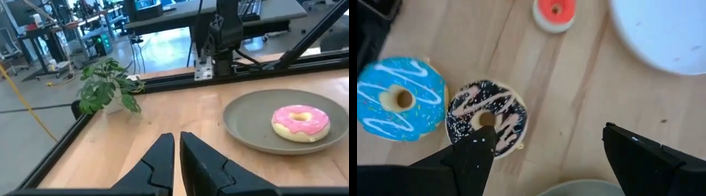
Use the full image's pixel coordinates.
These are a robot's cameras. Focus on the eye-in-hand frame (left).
How far is the round grey plate at (242,120) displaced sideways from the gripper fingers, in m?

The lateral offset of the round grey plate at (242,120) from the gripper fingertips is 0.165 m to the right.

How far in the gripper's pointing direction does the round grey plate at (242,120) lie beyond the fingertips, in m?

In the pointing direction, the distance still to close between the jaws and the round grey plate at (242,120) is 0.308 m.

How far apart are the fingertips and the pink donut at (299,122), in m?

Distance from the fingertips to the pink donut at (299,122): 0.335 m.

